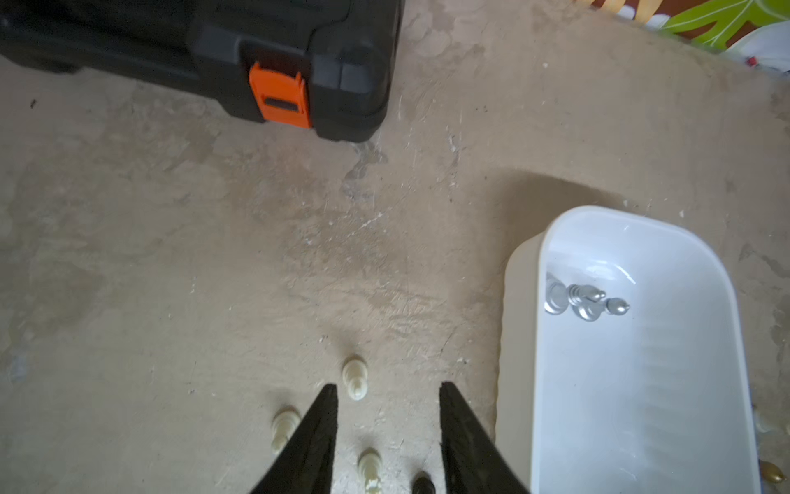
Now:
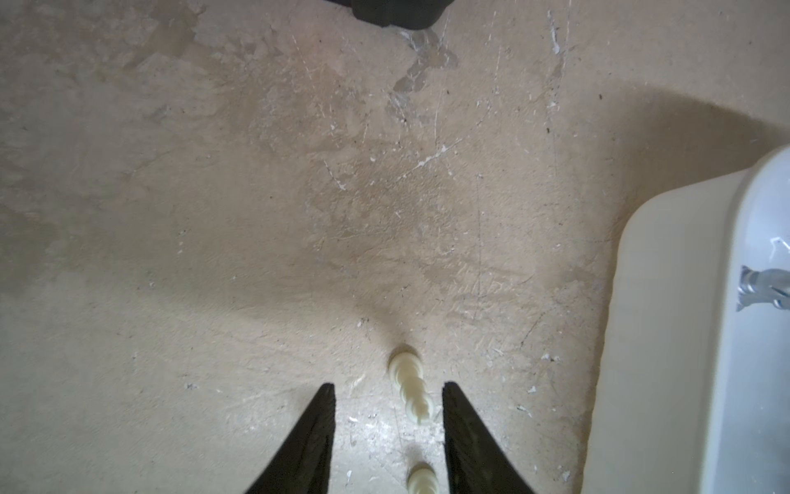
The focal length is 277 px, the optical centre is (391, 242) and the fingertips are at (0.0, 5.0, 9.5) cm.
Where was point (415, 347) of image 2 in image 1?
[362, 356]
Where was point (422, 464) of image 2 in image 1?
[370, 450]
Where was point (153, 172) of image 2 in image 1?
[178, 237]
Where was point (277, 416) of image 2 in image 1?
[258, 413]
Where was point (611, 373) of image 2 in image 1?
[502, 367]
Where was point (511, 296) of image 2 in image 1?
[432, 315]
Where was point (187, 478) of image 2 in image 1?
[184, 467]
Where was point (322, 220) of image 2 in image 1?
[295, 265]
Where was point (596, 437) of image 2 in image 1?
[498, 423]
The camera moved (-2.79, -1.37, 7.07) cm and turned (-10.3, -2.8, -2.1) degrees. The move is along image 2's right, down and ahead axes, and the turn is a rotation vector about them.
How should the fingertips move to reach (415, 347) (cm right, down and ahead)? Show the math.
Match in image 1: (362, 356)
Lens distortion: small
Corrected for the turn = (362, 356) rotated by (10.3, 2.8, 2.1) degrees = (374, 300)
Shift in y = 300 - 347 = -47 px
Pixels from centre = 300 - 242 = 58 px
Depth = (focal length * move down - pixels from centre * move ahead) / shift = (277 * (-1.37) - 58 * 7.07) / (-47) = (-379.49 - 410.06) / (-47) = -789.55 / (-47) = 16.8 cm
Right of the camera ~ 1.5 cm
Down from the camera ~ 6.0 cm
Offset = (right, down, depth) - fingertips = (1.5, 6.0, 16.8) - (0.0, 5.0, 9.5) = (1.5, 1.0, 7.3) cm
Would the fingertips close on that exact spot? no
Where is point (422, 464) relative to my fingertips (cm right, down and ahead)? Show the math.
Match in image 1: (370, 450)
Lens distortion: small
Corrected for the turn = (370, 450) rotated by (10.3, 2.8, 2.1) degrees = (379, 380)
Shift in y = 380 - 464 = -84 px
Pixels from centre = 380 - 242 = 138 px
Depth = (focal length * move down - pixels from centre * move ahead) / shift = (277 * (-1.37) - 138 * 7.07) / (-84) = (-379.49 - 975.66) / (-84) = -1355.15 / (-84) = 16.1 cm
Right of the camera ~ 1.8 cm
Down from the camera ~ 12.1 cm
Offset = (right, down, depth) - fingertips = (1.8, 12.1, 16.1) - (0.0, 5.0, 9.5) = (1.8, 7.1, 6.6) cm
Would the fingertips close on that exact spot? no
